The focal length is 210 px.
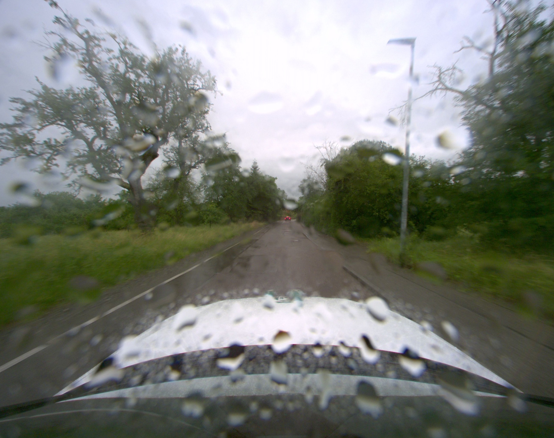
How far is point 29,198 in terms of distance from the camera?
29.5m

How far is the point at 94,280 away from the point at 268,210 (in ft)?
117

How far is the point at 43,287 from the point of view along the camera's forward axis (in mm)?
4078

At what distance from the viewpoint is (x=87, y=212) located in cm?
3139

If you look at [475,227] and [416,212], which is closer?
[475,227]

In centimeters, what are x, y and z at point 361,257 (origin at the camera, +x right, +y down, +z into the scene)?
(298, 133, 724)

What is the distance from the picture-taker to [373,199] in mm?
12958

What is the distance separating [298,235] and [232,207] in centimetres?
1661

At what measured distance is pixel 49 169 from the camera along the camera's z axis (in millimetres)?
13203

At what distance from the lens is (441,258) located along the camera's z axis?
5252mm

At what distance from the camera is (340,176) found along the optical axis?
13.5 metres

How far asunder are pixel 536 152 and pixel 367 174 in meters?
7.89

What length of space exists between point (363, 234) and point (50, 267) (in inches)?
575

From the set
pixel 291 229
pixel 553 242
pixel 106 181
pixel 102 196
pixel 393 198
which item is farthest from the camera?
pixel 102 196

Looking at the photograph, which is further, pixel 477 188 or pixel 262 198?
pixel 262 198

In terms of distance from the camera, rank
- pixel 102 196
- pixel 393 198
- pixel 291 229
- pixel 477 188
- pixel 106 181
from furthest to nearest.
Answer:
pixel 102 196, pixel 291 229, pixel 106 181, pixel 393 198, pixel 477 188

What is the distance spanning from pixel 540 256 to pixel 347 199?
30.0 feet

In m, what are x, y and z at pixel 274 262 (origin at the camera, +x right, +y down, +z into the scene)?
(-0.07, 1.51, 7.26)

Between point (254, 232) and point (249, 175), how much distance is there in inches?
395

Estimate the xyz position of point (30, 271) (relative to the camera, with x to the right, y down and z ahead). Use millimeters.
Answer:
(-4955, 1035, 4301)

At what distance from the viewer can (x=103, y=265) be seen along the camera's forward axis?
5.45m

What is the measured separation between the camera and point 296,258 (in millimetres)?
7700

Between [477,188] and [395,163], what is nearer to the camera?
[477,188]
